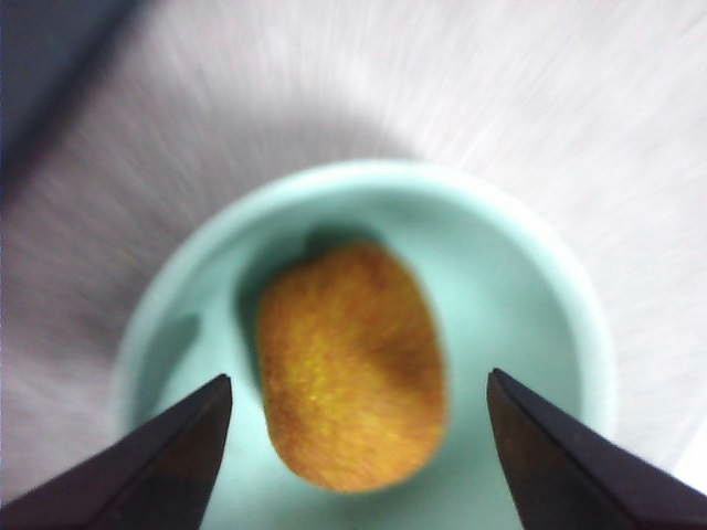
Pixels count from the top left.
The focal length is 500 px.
Of the kiwifruit seen at [351, 368] and the surface at [16, 507], the one farther from the camera is the kiwifruit seen at [351, 368].
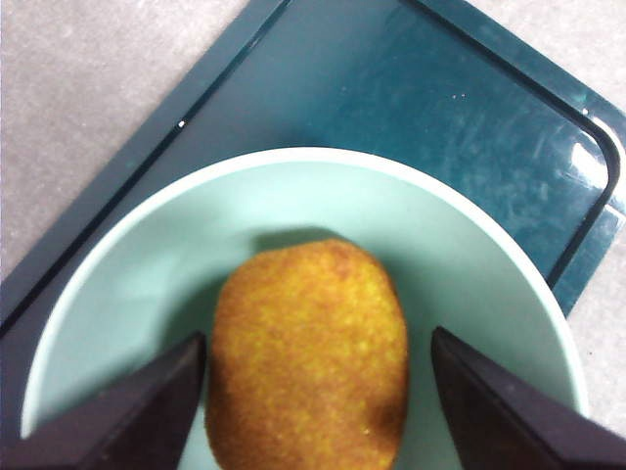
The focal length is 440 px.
Of the teal-green bowl seen at [148, 255] and the surface at [369, 42], the one farther from the camera is the surface at [369, 42].
